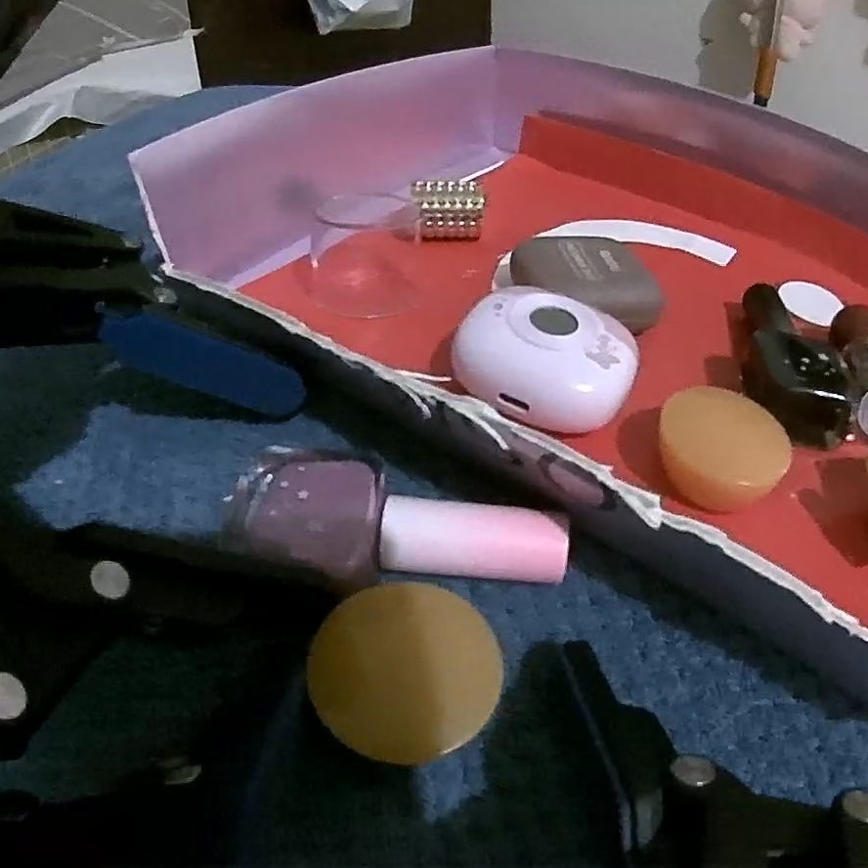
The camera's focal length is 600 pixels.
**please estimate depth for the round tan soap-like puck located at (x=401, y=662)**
0.111 metres

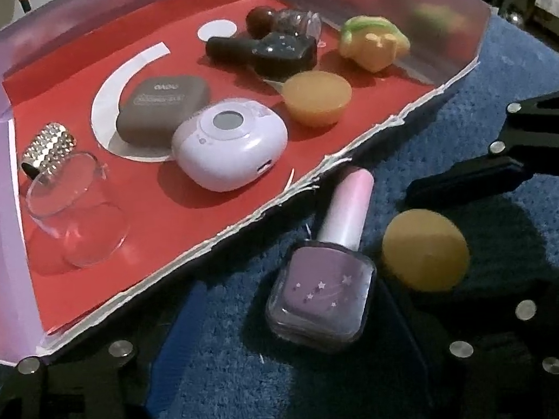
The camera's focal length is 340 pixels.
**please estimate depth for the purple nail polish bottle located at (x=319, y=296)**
0.110 metres

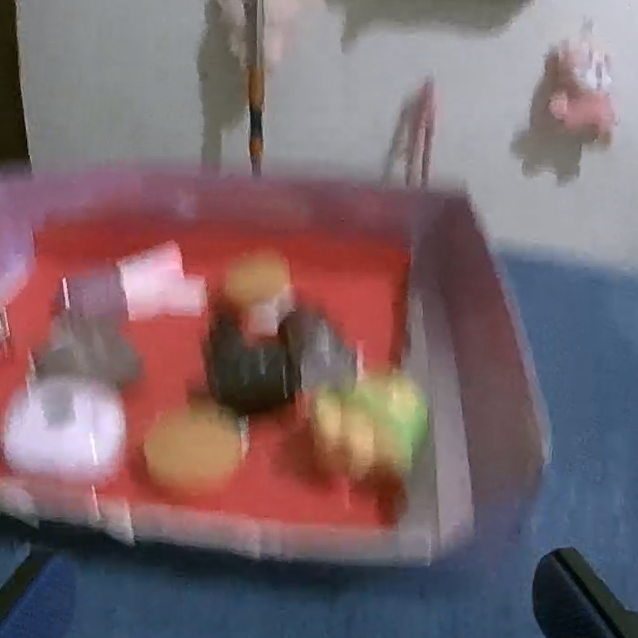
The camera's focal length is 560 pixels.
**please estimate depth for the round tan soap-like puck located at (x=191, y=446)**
0.208 metres

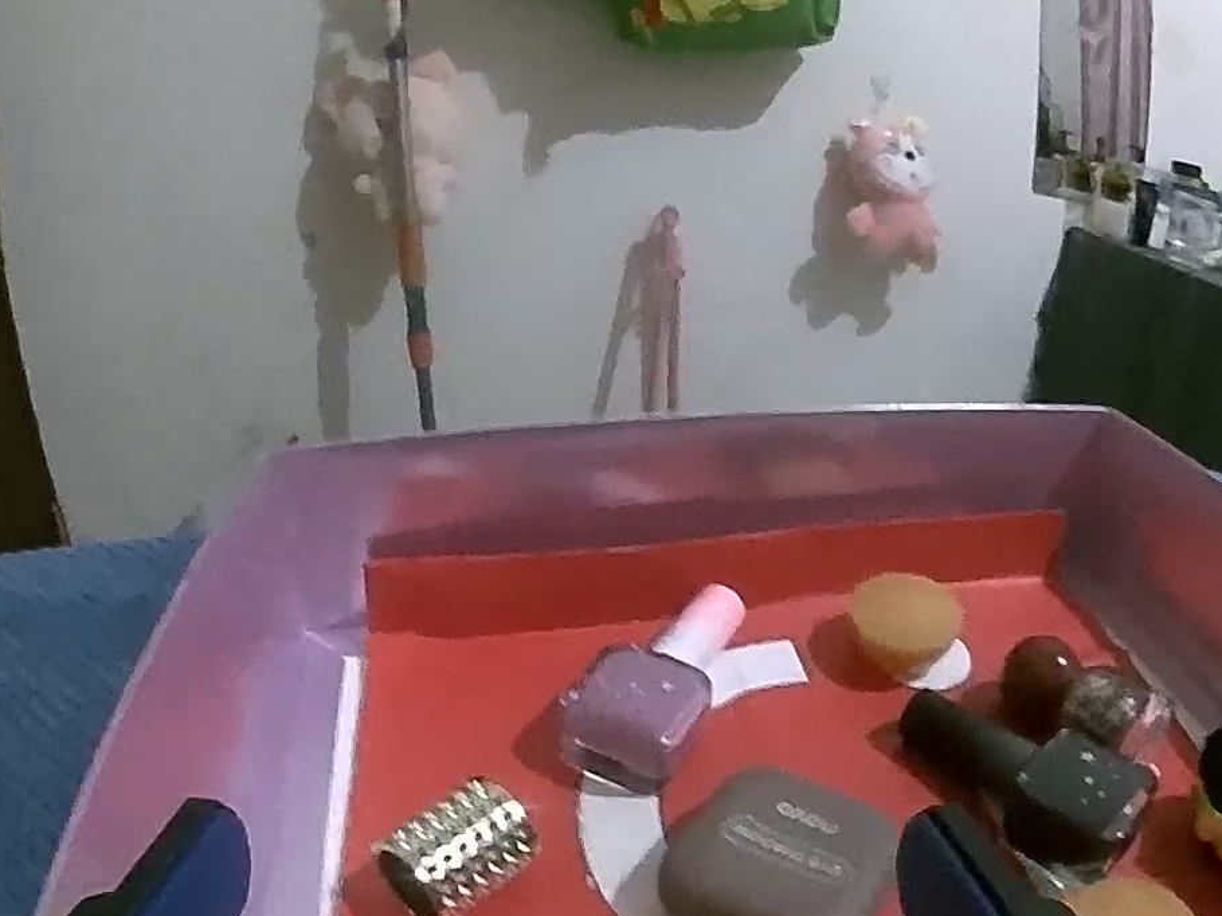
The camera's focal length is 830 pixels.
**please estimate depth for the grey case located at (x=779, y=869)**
0.167 metres

